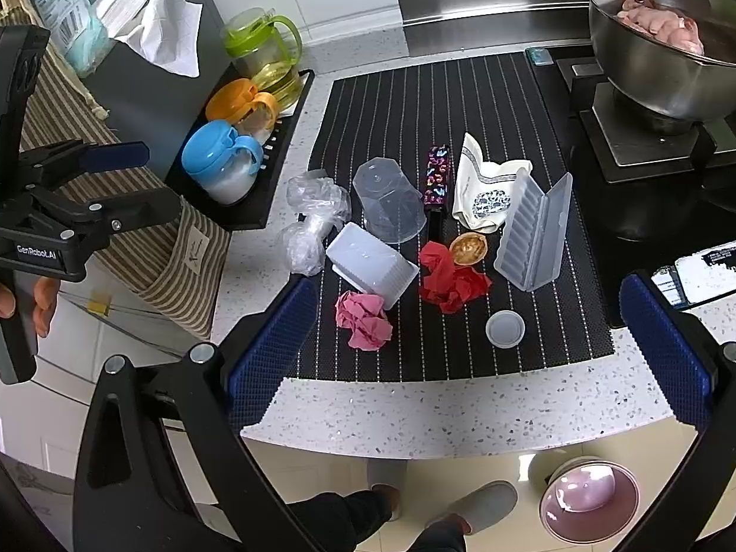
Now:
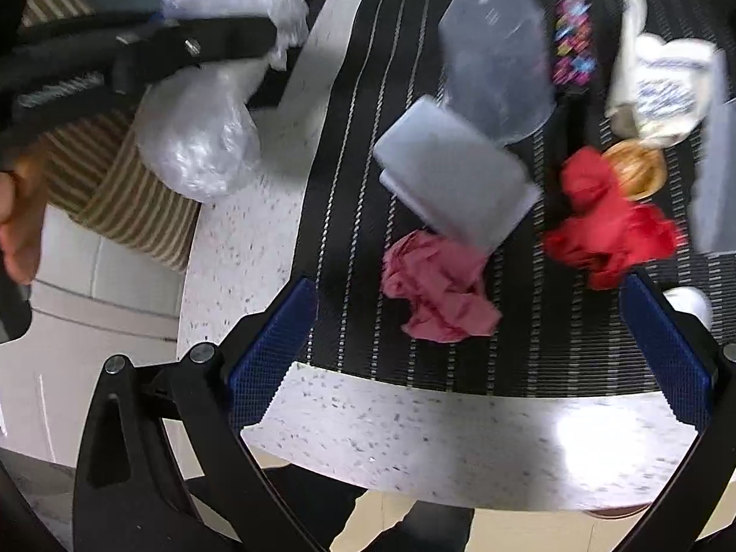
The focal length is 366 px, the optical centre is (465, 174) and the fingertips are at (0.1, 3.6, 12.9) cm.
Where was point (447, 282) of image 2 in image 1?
[365, 311]
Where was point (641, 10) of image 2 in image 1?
[474, 149]
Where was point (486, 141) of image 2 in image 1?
[385, 244]
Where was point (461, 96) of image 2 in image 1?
[370, 219]
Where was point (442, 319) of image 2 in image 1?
[366, 334]
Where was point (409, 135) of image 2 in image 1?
[343, 244]
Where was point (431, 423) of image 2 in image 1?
[370, 402]
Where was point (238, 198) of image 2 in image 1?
[245, 286]
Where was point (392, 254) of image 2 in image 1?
[338, 302]
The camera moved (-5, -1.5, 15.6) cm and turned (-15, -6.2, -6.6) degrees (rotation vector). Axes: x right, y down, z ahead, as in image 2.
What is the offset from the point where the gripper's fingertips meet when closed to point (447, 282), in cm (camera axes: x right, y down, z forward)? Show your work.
Same point in image 1: (365, 311)
Lens distortion: too large to triangulate
Depth by eye ≈ 14.4 cm
Right of the camera ≈ -0.7 cm
Down from the camera ≈ 4.4 cm
From the fingertips = (right, down, depth) - fingertips = (-0.7, 4.4, 14.4) - (0.1, 3.6, 12.9) = (-0.8, 0.8, 1.5) cm
Between the fingers? maybe
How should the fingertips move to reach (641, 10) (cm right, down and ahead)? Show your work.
Same point in image 1: (474, 149)
Lens distortion: too large to triangulate
Depth by eye ≈ 18.7 cm
Right of the camera ≈ 10.7 cm
Down from the camera ≈ -9.9 cm
From the fingertips = (right, down, depth) - fingertips = (10.7, -9.9, 18.7) - (0.1, 3.6, 12.9) = (10.6, -13.5, 5.8) cm
Between the fingers? no
